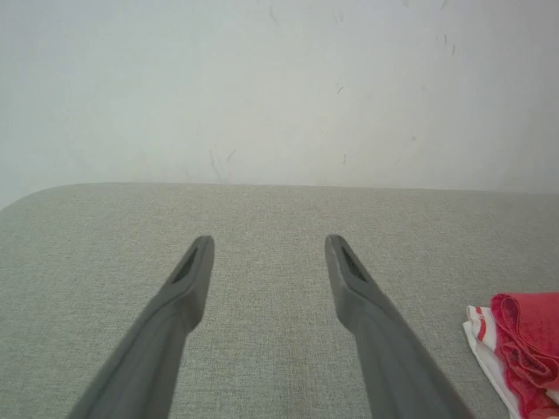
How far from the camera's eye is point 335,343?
0.21 meters

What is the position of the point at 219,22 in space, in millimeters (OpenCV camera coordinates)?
(-95, -297, 443)

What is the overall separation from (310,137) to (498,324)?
16.78 inches

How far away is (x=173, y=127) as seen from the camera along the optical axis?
547 millimetres

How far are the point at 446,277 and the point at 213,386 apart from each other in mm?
213

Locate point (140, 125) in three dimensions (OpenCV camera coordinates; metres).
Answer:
(-0.269, -0.162, 0.546)

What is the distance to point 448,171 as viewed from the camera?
586mm

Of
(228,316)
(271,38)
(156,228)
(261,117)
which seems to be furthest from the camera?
(261,117)

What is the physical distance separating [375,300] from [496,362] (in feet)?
0.64

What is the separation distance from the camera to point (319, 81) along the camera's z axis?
49.3cm

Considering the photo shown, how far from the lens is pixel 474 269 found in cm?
26.6

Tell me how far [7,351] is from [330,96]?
20.52 inches

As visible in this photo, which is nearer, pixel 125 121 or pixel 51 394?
pixel 51 394

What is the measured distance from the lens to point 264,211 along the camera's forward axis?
36.2 centimetres

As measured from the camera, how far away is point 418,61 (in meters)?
0.47

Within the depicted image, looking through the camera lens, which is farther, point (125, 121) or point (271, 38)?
point (125, 121)

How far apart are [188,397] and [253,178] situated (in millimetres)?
466

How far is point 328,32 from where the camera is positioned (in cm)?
44.9

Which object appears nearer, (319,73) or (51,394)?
(51,394)

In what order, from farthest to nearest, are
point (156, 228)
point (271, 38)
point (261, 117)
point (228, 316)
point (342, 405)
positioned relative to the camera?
point (261, 117) > point (271, 38) > point (156, 228) > point (228, 316) > point (342, 405)

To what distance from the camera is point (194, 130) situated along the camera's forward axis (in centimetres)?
55.0

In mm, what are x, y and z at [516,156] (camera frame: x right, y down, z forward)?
(479, -107, 565)

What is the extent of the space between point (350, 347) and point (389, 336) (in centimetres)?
16.1
